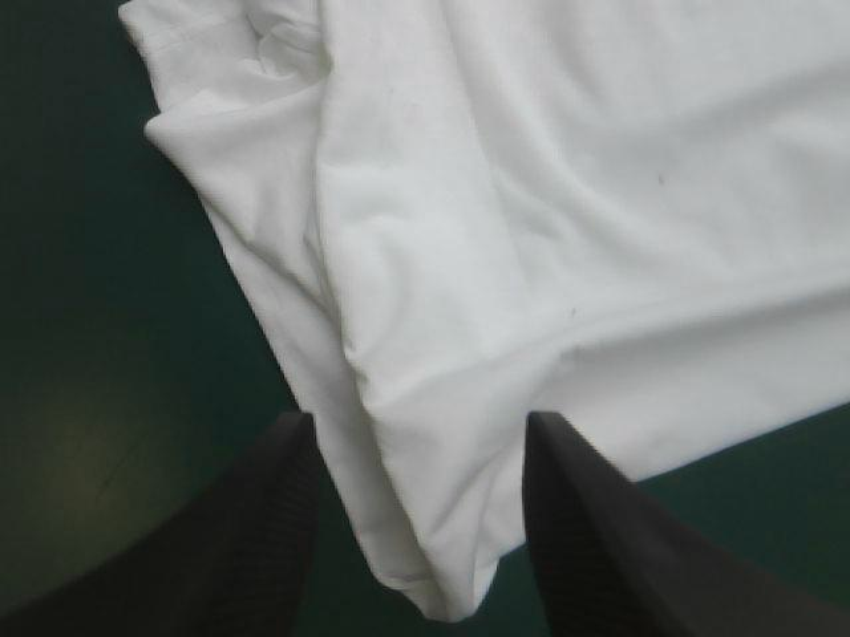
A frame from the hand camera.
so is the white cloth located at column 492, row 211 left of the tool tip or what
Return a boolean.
false
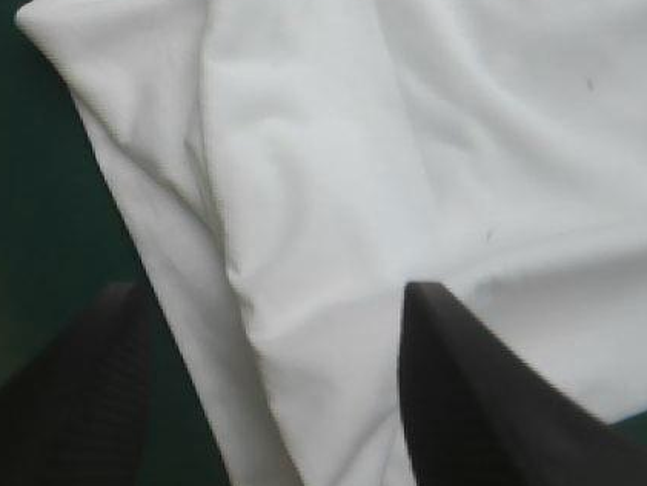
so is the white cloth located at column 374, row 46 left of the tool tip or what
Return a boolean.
false
